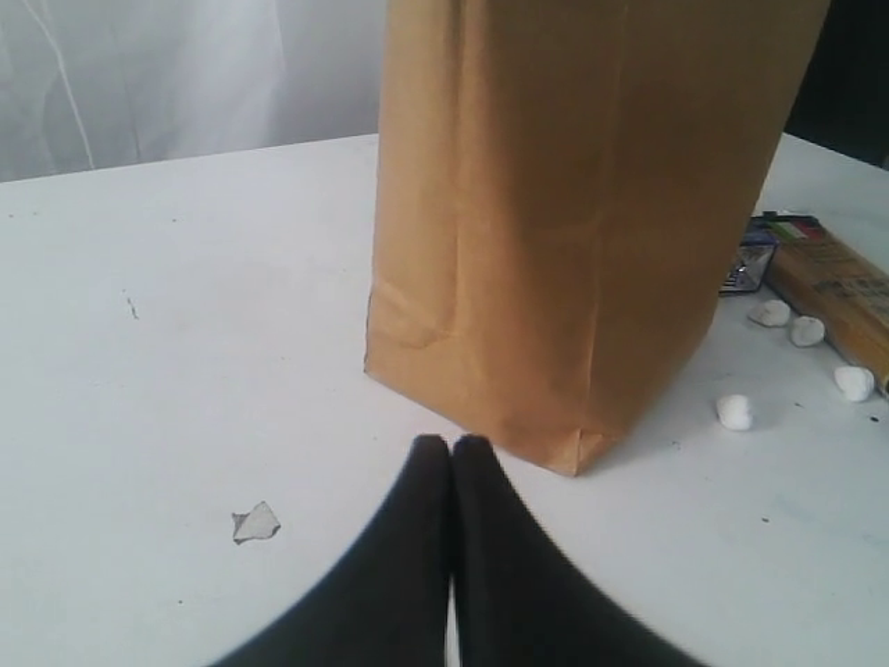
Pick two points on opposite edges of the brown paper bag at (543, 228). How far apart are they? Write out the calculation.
True size ≈ 19.3 cm
Edge pixels: (378, 218), (738, 240)
Size in the image = √((738 − 378)² + (240 − 218)²) = 361 px
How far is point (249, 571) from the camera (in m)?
0.30
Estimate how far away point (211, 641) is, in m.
0.27
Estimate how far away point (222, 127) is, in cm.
76.9
